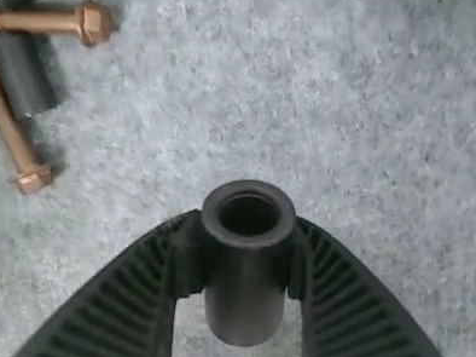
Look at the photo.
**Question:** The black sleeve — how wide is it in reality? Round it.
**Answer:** 2 centimetres

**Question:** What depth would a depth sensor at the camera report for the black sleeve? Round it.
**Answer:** 12 centimetres

